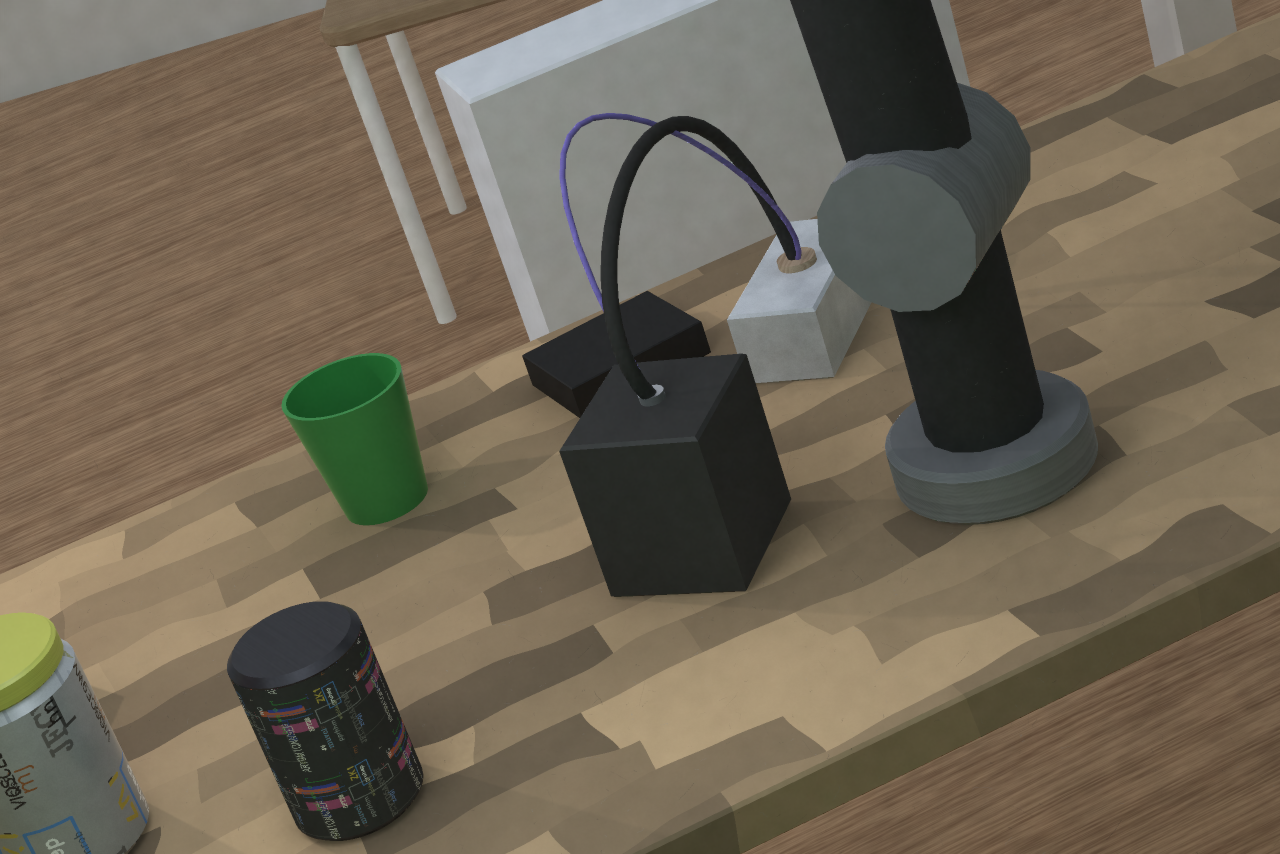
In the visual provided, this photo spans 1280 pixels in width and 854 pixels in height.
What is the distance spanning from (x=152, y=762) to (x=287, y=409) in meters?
0.259

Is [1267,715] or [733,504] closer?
[733,504]

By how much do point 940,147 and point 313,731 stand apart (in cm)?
45.1

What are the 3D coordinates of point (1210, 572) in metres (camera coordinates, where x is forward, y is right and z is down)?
(1.337, 0.300, 0.076)

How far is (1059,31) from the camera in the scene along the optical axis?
386.7 cm

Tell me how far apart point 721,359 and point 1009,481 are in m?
0.181

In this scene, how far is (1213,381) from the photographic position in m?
1.499

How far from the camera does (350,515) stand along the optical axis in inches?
64.99

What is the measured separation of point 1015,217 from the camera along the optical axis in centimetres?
175.8

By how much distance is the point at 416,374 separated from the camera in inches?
137.42

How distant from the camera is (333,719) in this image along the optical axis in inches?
51.81

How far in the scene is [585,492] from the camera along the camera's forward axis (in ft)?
4.749

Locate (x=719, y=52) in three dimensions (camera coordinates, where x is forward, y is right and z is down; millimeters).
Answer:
(2825, 88, -415)

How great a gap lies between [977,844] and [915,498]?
36.75 inches

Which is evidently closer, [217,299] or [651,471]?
[651,471]

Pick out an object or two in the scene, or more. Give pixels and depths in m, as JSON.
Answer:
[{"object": "box", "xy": [591, 355], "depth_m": 1.707}]

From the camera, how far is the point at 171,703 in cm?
152.8

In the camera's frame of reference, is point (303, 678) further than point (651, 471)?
No
